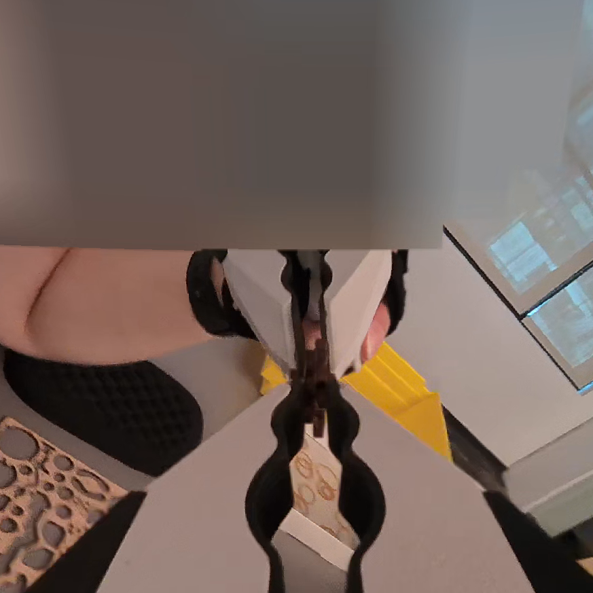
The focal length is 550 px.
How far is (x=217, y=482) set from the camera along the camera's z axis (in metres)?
0.093

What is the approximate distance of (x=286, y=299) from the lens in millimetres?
180

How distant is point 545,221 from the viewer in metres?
3.128

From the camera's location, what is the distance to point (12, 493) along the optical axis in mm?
381

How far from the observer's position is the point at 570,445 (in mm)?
3442

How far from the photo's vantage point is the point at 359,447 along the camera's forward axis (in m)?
0.103

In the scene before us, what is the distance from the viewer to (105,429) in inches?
18.26

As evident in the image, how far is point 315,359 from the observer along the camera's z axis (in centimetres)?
15.8

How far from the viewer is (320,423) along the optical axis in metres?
0.147
